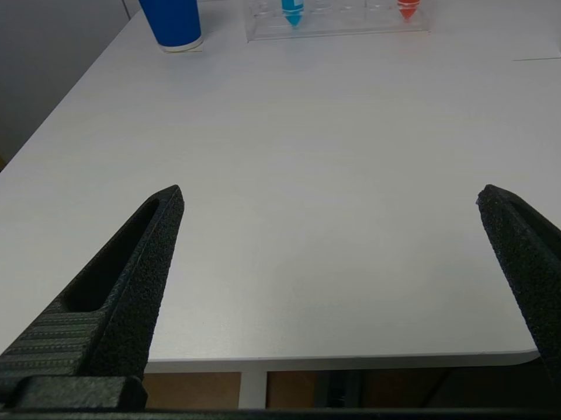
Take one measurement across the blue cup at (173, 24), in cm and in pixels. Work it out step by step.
Physical size ≈ 6.0 cm
Endpoints: (151, 27), (199, 21)
Size in pixels = √((199 - 151)² + (27 - 21)²) = 48 px
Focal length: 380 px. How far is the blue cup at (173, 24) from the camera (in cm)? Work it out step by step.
Distance from the camera = focal length · physical size / size in pixels = 380 · 6.0 / 48 = 47.5 cm
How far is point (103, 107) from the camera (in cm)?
40.9
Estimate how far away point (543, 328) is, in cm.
8.7
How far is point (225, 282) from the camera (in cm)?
24.1
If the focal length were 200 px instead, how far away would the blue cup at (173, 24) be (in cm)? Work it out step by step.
Distance from the camera = focal length · physical size / size in pixels = 200 · 6.0 / 48 = 25.0 cm
